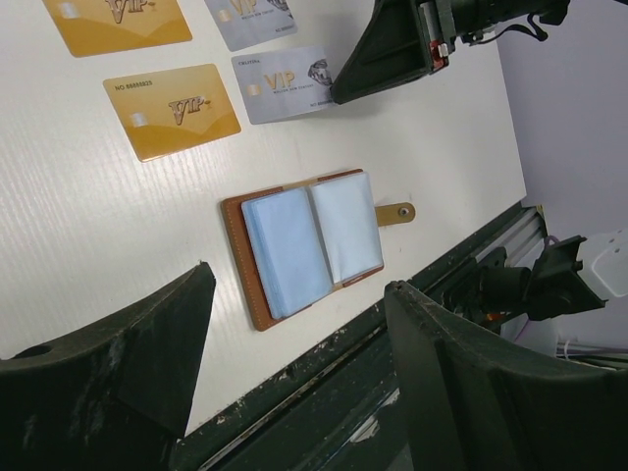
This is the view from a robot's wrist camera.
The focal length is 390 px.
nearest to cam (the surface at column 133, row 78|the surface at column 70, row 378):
The surface at column 70, row 378
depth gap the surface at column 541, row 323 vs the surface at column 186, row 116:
449 mm
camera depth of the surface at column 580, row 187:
691 mm
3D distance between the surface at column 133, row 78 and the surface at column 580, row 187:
745 mm
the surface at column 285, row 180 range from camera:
325 mm
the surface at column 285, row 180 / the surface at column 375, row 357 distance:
203 mm
